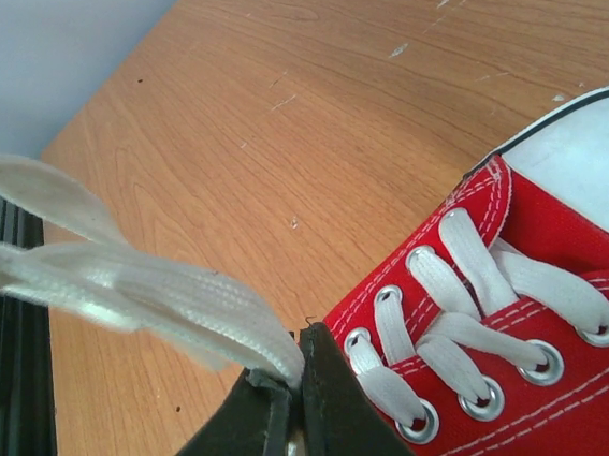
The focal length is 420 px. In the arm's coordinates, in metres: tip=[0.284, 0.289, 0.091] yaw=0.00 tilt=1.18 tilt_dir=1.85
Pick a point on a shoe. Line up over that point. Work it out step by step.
Shoe: pixel (486, 338)
Where the gripper would land: (296, 346)
Gap right in the image ≈ 0.035 m
Gap up in the image ≈ 0.004 m
Image right, in the arm's axes = (cos(yaw), sin(yaw)) = (cos(0.00), sin(0.00)) = (1.000, 0.000)
Image up, in the arm's axes = (-sin(yaw), cos(yaw)) = (0.000, 1.000)
Move = gap right × image right + gap up × image up = 0.035 × (1.000, 0.000) + 0.004 × (0.000, 1.000) = (0.035, 0.004) m
Target = tip + move = (0.284, 0.289) + (0.035, 0.004) = (0.319, 0.293) m
Distance to move = √(0.035² + 0.004²) = 0.035 m
Already lined up (within 0.02 m)? 0.035 ≥ 0.02, so no
